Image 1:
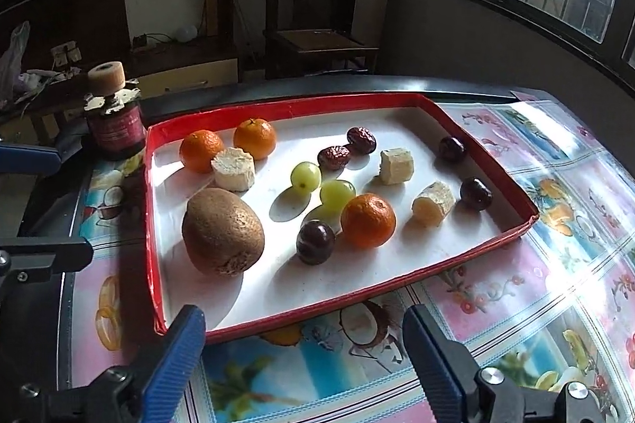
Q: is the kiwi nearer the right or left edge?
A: Left.
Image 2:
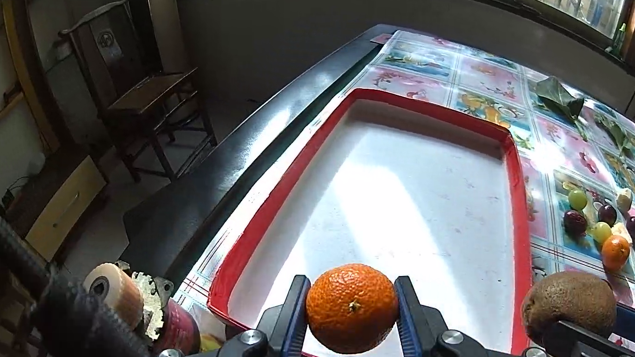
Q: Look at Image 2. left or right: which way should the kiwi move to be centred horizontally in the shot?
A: Left.
